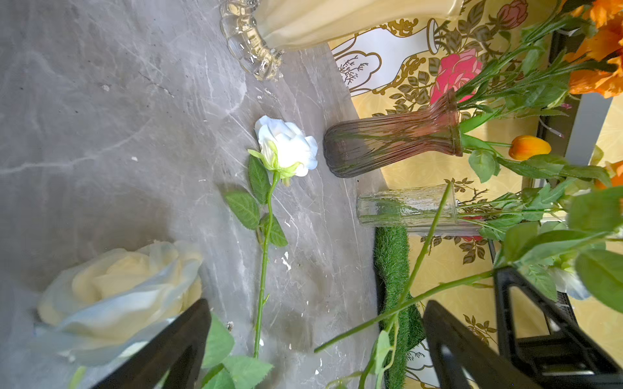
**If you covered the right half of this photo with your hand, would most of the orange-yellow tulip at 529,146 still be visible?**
No

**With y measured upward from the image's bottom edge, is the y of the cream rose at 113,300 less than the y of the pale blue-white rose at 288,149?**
Yes

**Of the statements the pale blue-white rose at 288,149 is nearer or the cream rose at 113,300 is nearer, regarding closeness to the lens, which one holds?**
The cream rose is nearer

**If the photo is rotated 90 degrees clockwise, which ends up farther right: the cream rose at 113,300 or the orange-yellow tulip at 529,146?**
The orange-yellow tulip

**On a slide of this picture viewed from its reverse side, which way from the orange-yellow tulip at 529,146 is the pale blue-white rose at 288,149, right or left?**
Right

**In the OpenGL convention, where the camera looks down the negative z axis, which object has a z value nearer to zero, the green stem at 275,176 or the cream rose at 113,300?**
The cream rose

